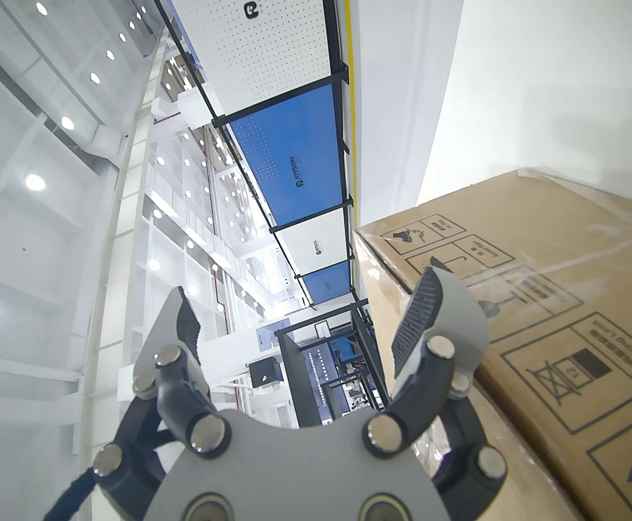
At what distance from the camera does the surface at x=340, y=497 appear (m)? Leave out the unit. 0.05
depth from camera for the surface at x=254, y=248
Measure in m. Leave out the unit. 6.09
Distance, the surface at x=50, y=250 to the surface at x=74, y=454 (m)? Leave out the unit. 2.58
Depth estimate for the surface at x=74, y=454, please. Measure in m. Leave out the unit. 2.41
